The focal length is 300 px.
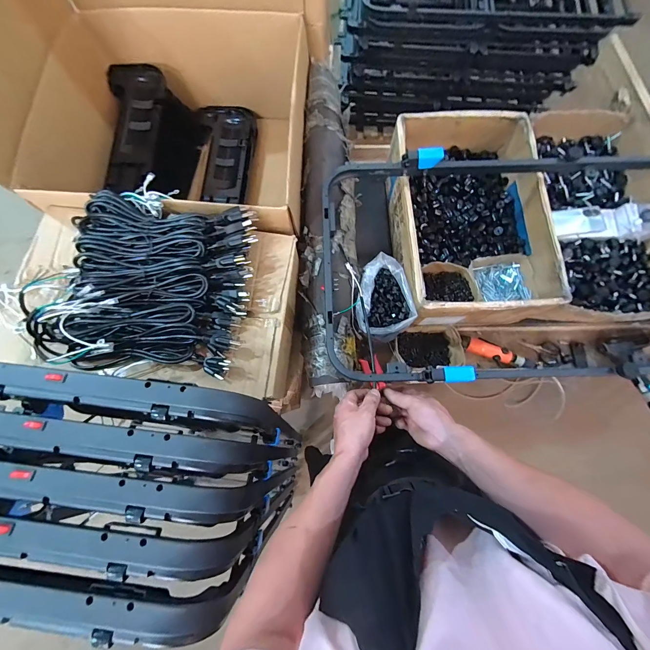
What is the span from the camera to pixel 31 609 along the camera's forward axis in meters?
0.363

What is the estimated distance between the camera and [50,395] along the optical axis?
0.415 metres

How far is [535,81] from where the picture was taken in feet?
5.457

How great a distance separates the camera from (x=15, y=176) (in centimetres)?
62.7

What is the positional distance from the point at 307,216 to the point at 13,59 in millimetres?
678

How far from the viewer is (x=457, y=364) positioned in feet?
2.538

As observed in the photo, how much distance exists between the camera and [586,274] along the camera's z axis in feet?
2.676

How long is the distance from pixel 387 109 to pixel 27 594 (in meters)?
2.275

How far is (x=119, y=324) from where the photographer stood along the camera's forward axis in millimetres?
540

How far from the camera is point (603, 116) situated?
34.39 inches

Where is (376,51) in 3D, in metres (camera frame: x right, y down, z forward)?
(0.226, -1.188, 1.295)

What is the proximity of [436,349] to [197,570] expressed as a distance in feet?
2.230

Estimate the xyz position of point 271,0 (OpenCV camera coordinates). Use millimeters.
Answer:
(-129, -776, 712)

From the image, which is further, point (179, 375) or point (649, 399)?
point (649, 399)

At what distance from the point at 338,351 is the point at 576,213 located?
2.656 ft

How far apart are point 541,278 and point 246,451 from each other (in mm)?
774

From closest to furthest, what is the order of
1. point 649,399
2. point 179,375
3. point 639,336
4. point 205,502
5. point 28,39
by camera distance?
point 205,502 → point 179,375 → point 28,39 → point 649,399 → point 639,336

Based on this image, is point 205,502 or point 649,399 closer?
point 205,502

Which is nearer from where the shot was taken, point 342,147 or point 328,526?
point 328,526

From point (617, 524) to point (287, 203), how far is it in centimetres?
69.8

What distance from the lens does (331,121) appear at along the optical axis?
2.463 ft

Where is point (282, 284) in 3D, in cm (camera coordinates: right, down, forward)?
(-8.6, -8.1, 59.8)

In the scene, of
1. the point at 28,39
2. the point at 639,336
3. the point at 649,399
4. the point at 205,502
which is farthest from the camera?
the point at 639,336
